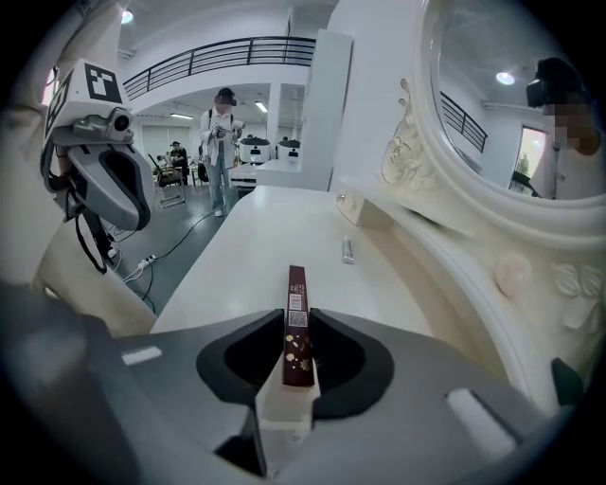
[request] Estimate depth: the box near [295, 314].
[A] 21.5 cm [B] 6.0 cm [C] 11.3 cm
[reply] [C]
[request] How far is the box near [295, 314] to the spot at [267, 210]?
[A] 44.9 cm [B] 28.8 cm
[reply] [B]
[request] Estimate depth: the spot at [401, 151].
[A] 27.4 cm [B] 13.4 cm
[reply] [A]
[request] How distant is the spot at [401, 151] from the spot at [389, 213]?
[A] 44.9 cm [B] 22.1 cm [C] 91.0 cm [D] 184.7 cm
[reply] [B]
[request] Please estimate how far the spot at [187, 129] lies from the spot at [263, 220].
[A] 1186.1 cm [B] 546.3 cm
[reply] [B]
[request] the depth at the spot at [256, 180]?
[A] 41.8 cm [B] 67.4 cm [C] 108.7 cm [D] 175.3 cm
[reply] [C]
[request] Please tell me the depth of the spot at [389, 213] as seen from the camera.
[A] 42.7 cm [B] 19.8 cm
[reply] [B]
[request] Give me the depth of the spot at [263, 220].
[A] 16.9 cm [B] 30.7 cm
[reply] [B]
